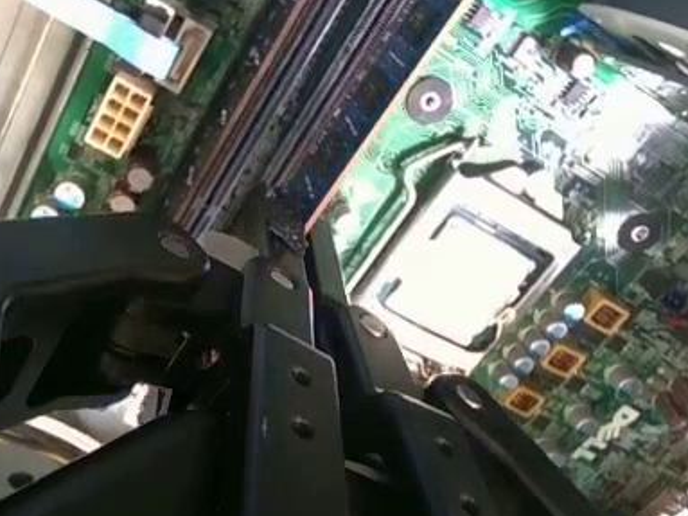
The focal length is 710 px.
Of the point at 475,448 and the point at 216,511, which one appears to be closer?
the point at 216,511

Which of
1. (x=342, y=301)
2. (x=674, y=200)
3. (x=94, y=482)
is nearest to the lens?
(x=94, y=482)

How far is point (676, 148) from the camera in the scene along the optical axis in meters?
0.203

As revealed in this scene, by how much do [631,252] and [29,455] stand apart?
206mm

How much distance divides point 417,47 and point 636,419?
0.514ft

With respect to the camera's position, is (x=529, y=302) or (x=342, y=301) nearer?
(x=342, y=301)

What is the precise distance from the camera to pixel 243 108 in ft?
0.560

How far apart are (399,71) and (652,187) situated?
0.289ft

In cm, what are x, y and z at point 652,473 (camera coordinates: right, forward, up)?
(10.8, 26.2, -7.6)

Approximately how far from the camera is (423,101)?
0.613 feet

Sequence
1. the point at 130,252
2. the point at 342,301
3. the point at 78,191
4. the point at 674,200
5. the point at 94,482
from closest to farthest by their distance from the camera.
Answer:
the point at 94,482 < the point at 130,252 < the point at 342,301 < the point at 78,191 < the point at 674,200

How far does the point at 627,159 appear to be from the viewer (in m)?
0.203

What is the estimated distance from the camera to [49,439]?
8.92 inches

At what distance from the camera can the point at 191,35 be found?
0.542ft

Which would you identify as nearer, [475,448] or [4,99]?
[475,448]

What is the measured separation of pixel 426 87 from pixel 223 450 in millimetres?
127

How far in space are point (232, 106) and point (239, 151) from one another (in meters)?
0.012

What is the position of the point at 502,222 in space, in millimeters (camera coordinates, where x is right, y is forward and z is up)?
(43, 202, 10)

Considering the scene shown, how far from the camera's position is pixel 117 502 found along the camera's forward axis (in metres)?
0.068

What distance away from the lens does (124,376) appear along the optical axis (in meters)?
0.104

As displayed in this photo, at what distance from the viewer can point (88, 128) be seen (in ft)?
0.555

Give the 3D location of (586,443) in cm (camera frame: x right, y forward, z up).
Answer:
(8.2, 25.2, -6.3)

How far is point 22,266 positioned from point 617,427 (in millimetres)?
218
